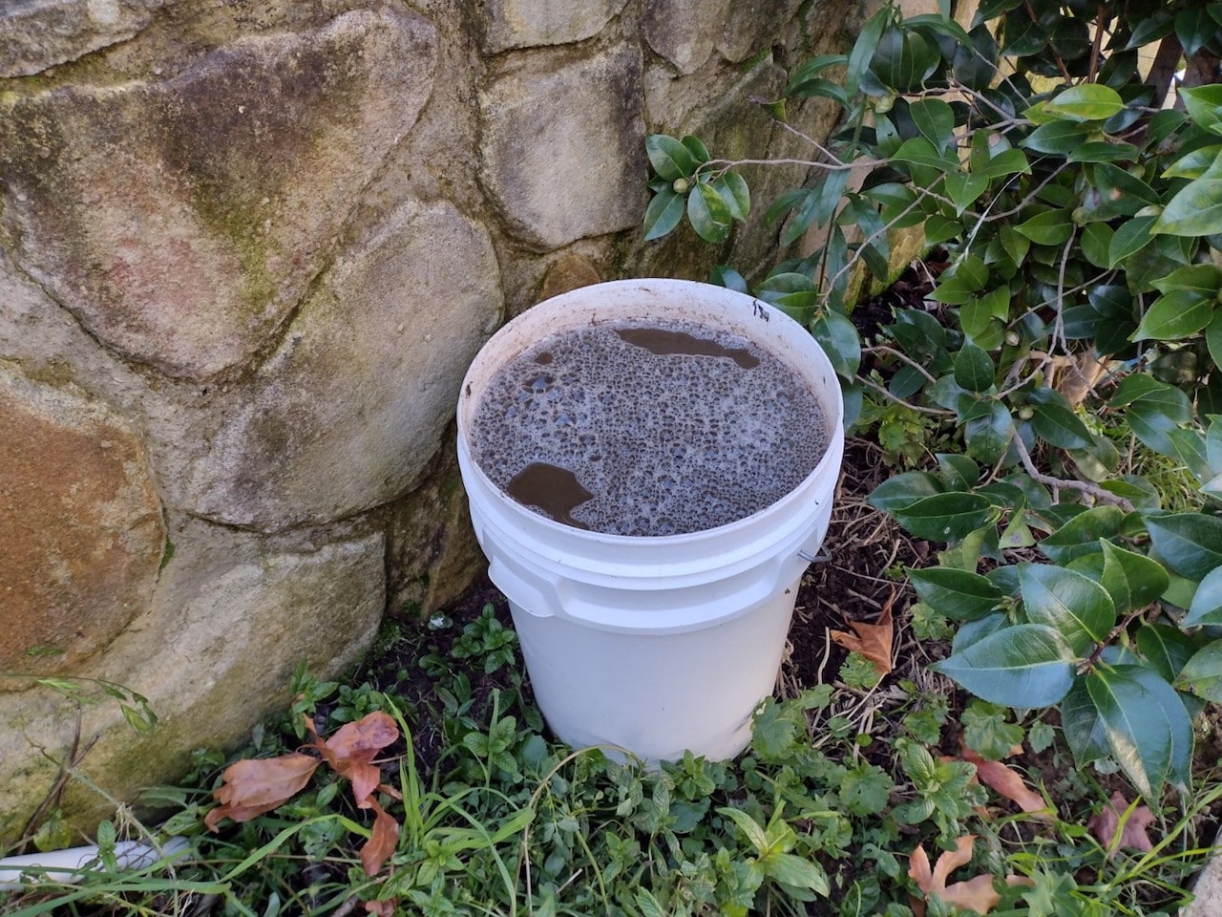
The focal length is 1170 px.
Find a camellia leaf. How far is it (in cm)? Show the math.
Pixel: (1015, 667)
Edge pixels: (932, 668), (1073, 667)
Span in the image = √((1073 − 932)² + (668 − 667)²) = 141 px
Physical span ≈ 8.6 cm
Depth = focal length × physical span ÷ span in the image = 1170 × 8.6 ÷ 141 = 71.4 cm
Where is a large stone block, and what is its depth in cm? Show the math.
Pixel: (357, 378)
Edge pixels: (237, 522), (479, 226)
Span in the image = √((479 − 237)² + (522 − 226)²) = 382 px
Physical span ≈ 31.8 cm
Depth = focal length × physical span ÷ span in the image = 1170 × 31.8 ÷ 382 = 97.4 cm
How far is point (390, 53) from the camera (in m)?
0.859
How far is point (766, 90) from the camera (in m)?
1.195
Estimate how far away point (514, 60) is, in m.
0.940
